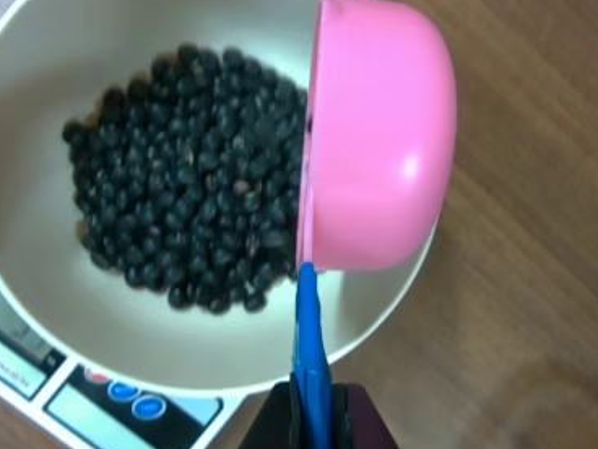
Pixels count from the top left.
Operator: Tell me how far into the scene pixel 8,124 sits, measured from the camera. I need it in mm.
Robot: approximately 194 mm
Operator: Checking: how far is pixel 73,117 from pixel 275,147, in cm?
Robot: approximately 8.7 cm
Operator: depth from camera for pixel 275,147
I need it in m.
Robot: approximately 0.243 m
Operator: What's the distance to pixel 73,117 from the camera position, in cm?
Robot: approximately 22.8 cm
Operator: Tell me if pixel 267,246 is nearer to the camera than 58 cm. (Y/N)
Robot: Y
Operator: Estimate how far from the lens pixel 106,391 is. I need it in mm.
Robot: approximately 256 mm
